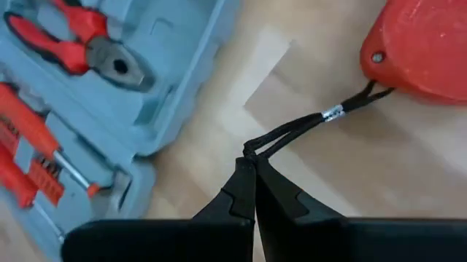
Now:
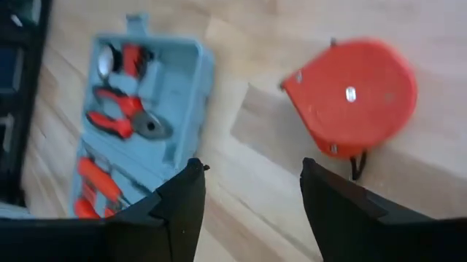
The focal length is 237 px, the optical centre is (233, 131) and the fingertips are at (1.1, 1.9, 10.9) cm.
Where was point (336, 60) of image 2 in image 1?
out of view
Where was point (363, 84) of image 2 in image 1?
out of view
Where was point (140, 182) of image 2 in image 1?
[93, 143]
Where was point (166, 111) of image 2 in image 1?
[146, 48]
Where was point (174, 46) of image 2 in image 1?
out of view
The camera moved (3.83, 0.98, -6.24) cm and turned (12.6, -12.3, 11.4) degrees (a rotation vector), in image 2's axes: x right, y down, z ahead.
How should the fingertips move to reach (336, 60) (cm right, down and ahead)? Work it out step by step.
Same point in image 1: out of view, so can't triangulate
Estimated depth: about 13.0 cm
Right of the camera = (x - centre x) * depth / focal length = (336 - 233) * 13.0 / 237 = 5.6 cm
Down from the camera = (y - centre y) * depth / focal length = (60 - 131) * 13.0 / 237 = -3.9 cm
From the fingertips = (right, down, depth) - fingertips = (5.6, -3.9, 13.0) - (1.1, 1.9, 10.9) = (4.5, -5.8, 2.1) cm
Between the fingers? no
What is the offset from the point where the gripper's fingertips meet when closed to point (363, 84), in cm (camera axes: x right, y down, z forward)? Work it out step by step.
Same point in image 1: out of view, so can't triangulate
Estimated depth: about 12.0 cm
Right of the camera = (x - centre x) * depth / focal length = (363 - 233) * 12.0 / 237 = 6.6 cm
Down from the camera = (y - centre y) * depth / focal length = (84 - 131) * 12.0 / 237 = -2.4 cm
From the fingertips = (right, down, depth) - fingertips = (6.6, -2.4, 12.0) - (1.1, 1.9, 10.9) = (5.5, -4.3, 1.1) cm
Between the fingers? no
